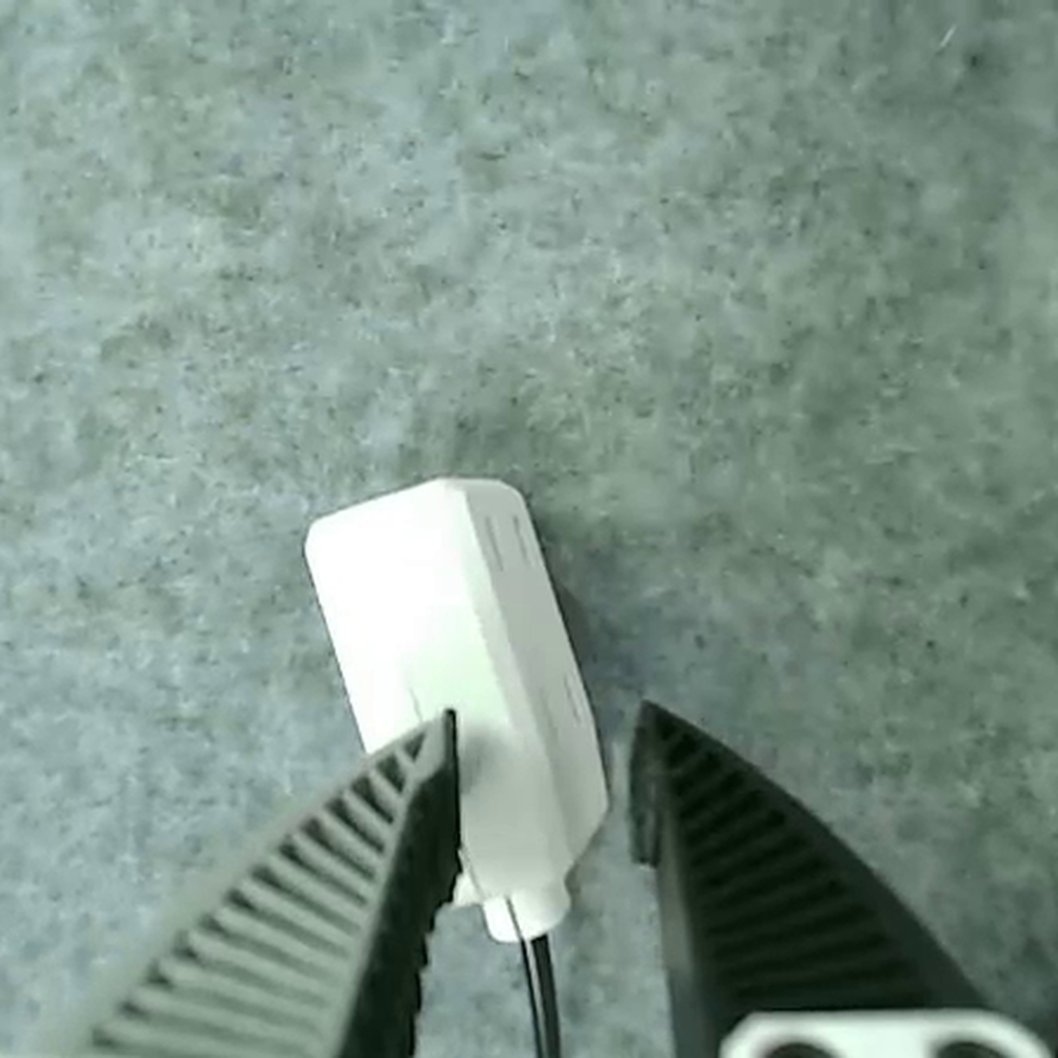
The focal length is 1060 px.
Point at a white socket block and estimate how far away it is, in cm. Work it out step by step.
Position in the image: (454, 624)
Endpoints: (403, 489), (542, 935)
Apparent size = sqrt((542 - 403)^2 + (935 - 489)^2) = 467 px
True size: about 5.9 cm
Distance from the camera = focal length * true size / apparent size = 1060 * 5.9 / 467 = 13.4 cm
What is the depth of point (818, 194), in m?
0.149
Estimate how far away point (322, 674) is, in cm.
15.1
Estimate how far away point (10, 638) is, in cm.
15.3
